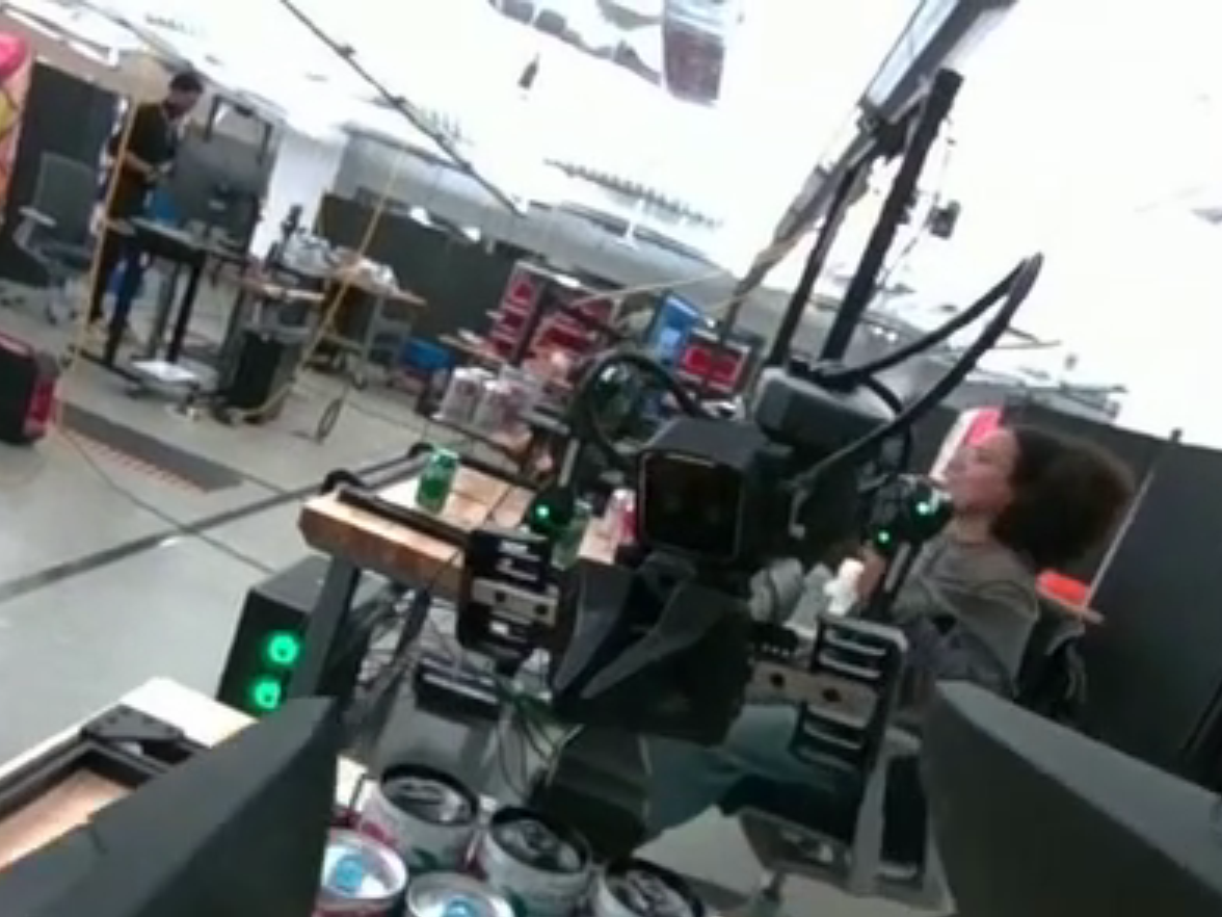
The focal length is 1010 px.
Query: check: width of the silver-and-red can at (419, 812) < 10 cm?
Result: yes
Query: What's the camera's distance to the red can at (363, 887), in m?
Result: It's about 0.453 m away.
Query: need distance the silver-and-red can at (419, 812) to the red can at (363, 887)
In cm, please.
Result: Best guess: 5.3 cm.
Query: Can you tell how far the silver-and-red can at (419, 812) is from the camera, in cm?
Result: Around 49.5 cm.
